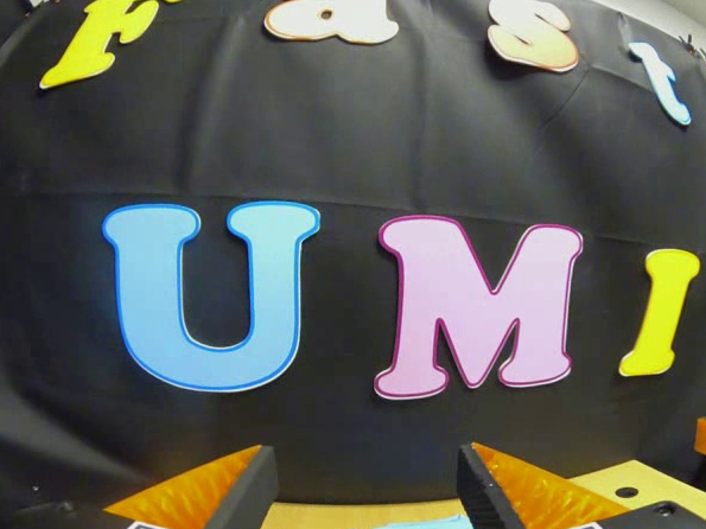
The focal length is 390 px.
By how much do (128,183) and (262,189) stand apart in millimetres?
221

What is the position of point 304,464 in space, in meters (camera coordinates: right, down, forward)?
(-0.084, 0.374, 0.545)

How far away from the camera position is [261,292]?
0.52 meters

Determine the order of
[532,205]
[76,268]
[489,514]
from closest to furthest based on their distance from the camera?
1. [489,514]
2. [76,268]
3. [532,205]

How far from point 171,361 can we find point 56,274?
0.26 meters

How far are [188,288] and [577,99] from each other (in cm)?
80.8

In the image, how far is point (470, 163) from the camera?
573mm

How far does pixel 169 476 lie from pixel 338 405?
35.7 centimetres

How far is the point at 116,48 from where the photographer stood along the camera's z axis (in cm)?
53.4

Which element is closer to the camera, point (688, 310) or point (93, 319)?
point (93, 319)

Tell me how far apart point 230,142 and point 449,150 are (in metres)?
0.34

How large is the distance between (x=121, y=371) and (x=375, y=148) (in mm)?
560

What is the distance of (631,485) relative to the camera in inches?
19.63

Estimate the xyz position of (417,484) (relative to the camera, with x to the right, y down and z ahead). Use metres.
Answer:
(0.110, 0.445, 0.565)

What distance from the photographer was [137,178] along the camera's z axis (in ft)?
1.67

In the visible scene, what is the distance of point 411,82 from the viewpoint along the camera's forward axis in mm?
584

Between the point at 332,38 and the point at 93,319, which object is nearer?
the point at 93,319

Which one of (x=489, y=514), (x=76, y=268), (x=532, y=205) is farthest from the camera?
(x=532, y=205)

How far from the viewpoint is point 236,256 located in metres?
0.52

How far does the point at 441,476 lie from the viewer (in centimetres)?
56.1

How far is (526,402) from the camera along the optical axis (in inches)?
21.81

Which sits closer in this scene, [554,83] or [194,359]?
[194,359]

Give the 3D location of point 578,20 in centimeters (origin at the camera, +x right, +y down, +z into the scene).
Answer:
(52.8, -67.8, 60.7)
